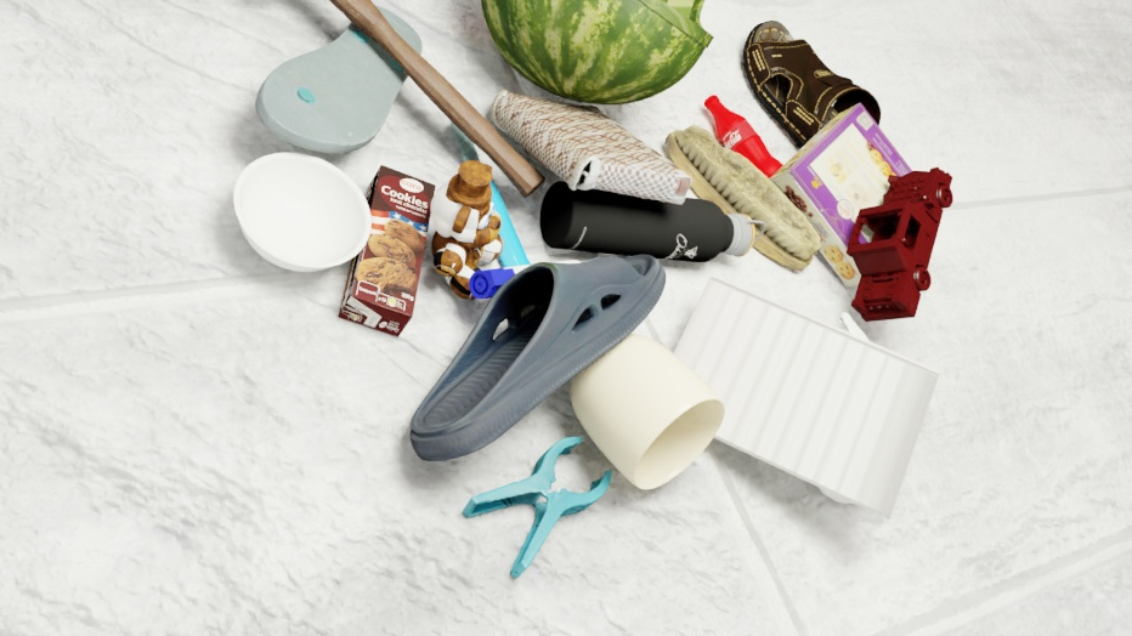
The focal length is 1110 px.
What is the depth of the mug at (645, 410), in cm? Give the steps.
Edges: (600, 356), (691, 463)
Real size ≈ 11.2 cm
Apparent size = √((691 - 600)² + (463 - 356)²) = 140 px
Distance = focal length · real size / apparent size = 1110 · 11.2 / 140 = 88.8 cm
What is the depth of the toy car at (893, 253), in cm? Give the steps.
Edges: (913, 171), (872, 321)
Real size ≈ 15.4 cm
Apparent size = √((913 - 872)² + (321 - 171)²) = 156 px
Distance = focal length · real size / apparent size = 1110 · 15.4 / 156 = 109.6 cm
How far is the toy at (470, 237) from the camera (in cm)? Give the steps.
Edges: (453, 175), (469, 297)
Real size ≈ 10.1 cm
Apparent size = √((469 - 453)² + (297 - 175)²) = 123 px
Distance = focal length · real size / apparent size = 1110 · 10.1 / 123 = 91.1 cm
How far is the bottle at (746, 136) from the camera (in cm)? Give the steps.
Edges: (703, 105), (781, 165)
Real size ≈ 10.7 cm
Apparent size = √((781 - 703)² + (165 - 105)²) = 98 px
Distance = focal length · real size / apparent size = 1110 · 10.7 / 98 = 121.2 cm
